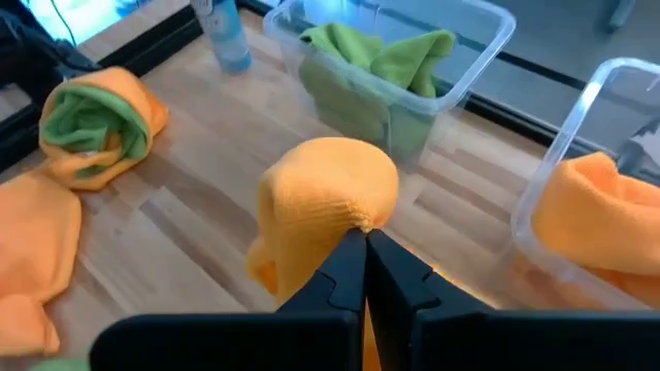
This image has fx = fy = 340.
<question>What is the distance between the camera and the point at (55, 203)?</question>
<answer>Approximately 438 mm.</answer>
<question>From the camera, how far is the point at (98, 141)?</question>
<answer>It's 430 mm away.</answer>
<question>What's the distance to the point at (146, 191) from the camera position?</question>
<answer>Roughly 465 mm.</answer>
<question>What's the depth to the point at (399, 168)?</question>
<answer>Its depth is about 459 mm.</answer>
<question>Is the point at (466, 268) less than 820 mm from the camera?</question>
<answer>Yep</answer>
